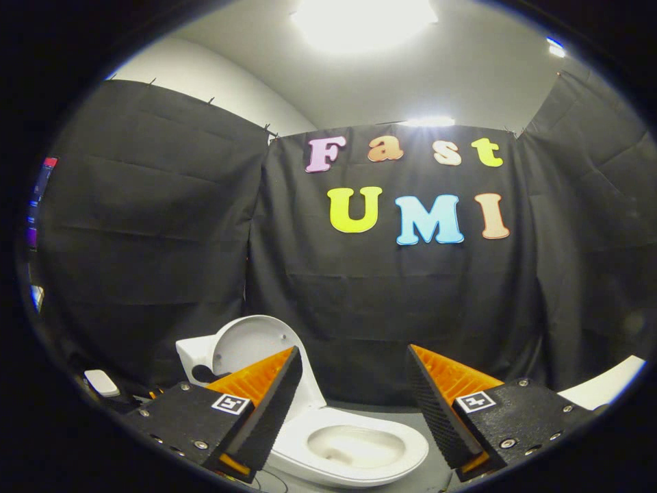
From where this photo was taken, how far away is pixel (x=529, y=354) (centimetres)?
62.8 cm
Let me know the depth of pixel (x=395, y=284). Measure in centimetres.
104.5 cm
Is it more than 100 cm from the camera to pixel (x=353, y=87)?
yes
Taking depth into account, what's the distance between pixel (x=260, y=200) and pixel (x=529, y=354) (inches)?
76.2 in
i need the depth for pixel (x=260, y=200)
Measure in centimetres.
147.4 cm
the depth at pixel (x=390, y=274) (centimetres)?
106.5 cm
